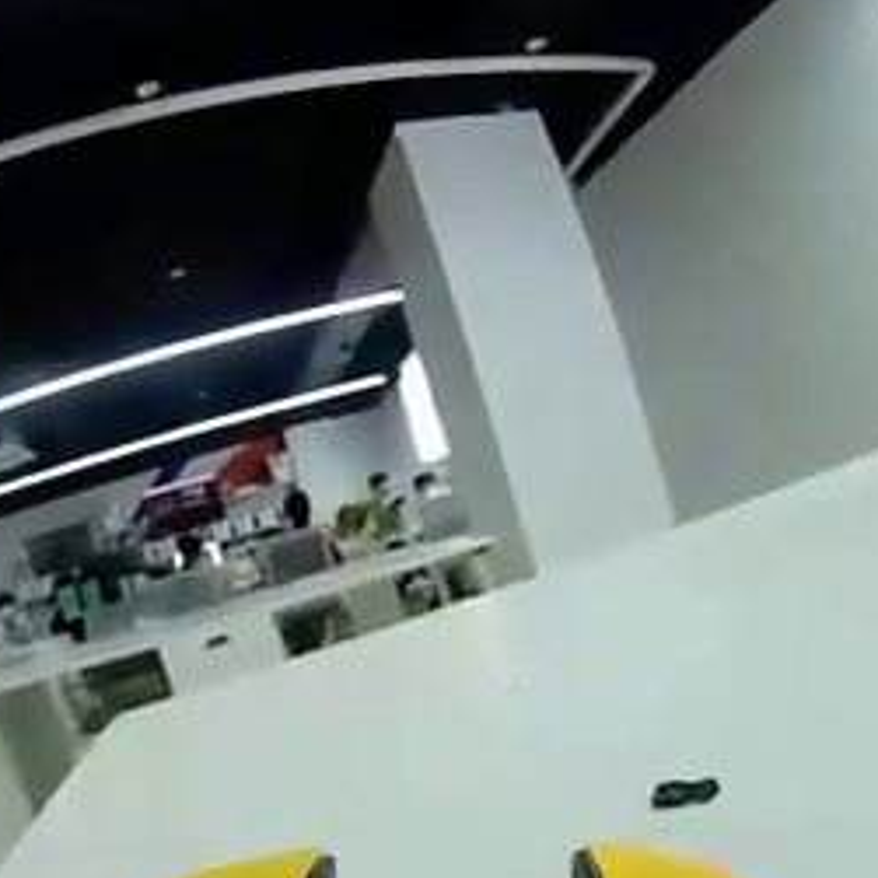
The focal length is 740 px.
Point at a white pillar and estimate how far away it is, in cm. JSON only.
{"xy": [554, 463], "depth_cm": 310.5}
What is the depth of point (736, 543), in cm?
90.0
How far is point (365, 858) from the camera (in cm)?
33.8
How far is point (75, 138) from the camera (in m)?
2.58
